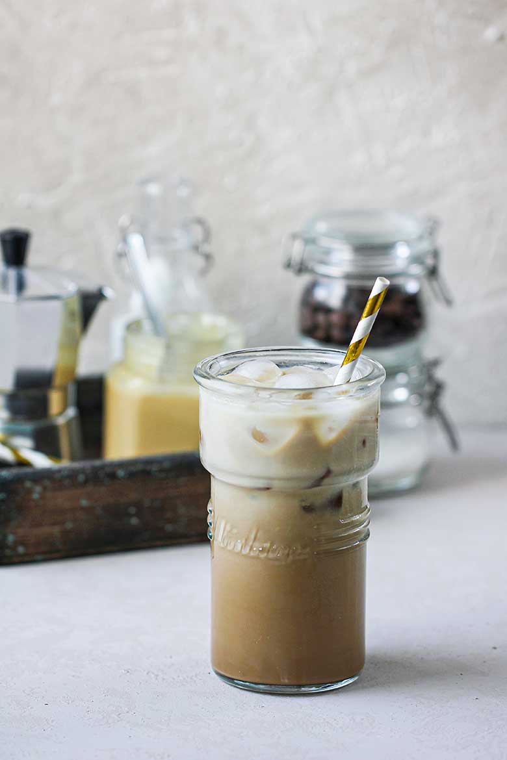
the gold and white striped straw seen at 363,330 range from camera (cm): 76.3
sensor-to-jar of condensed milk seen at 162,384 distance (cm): 100.8
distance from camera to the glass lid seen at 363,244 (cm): 102.5
